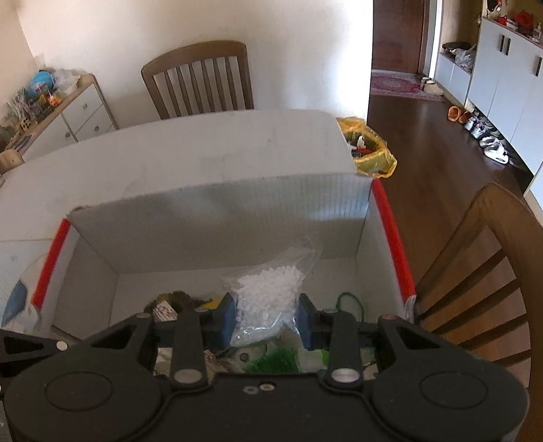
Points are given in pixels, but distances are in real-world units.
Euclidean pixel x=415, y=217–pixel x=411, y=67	207.9 cm
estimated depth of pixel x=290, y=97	112.4 cm
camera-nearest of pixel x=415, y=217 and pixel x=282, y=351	Pixel x=282, y=351
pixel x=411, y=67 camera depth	221.9 cm
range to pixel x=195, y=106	108.5 cm
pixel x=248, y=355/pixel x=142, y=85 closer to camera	Pixel x=248, y=355
